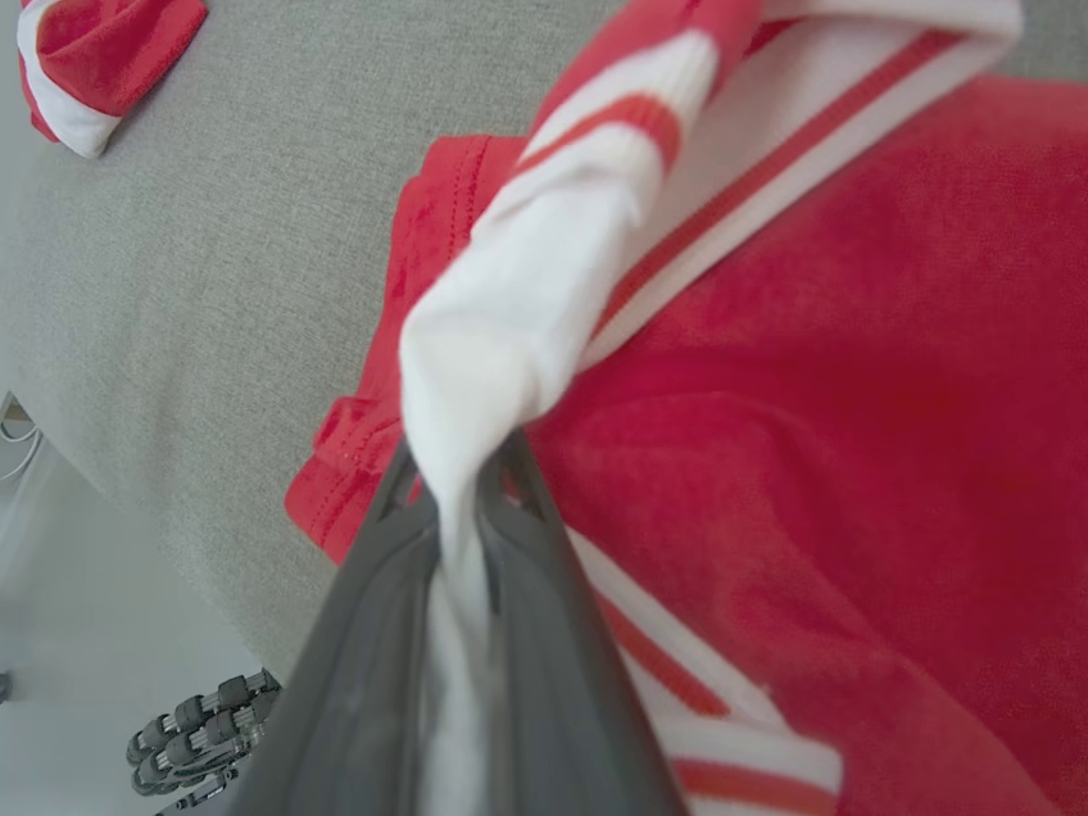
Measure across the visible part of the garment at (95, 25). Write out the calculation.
Actual size ≈ 8.2 cm
Endpoints: (18, 23), (196, 29)
Size in pixels = √((196 − 18)² + (29 − 23)²) = 178 px
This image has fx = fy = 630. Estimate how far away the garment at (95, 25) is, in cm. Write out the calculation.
Distance from the camera = focal length × actual size ÷ size in pixels = 630 × 8.2 ÷ 178 = 29.0 cm
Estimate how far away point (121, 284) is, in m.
0.314
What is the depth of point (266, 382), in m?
0.236
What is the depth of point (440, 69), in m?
0.214
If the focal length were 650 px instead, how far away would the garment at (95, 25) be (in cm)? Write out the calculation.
Distance from the camera = focal length × actual size ÷ size in pixels = 650 × 8.2 ÷ 178 = 29.9 cm
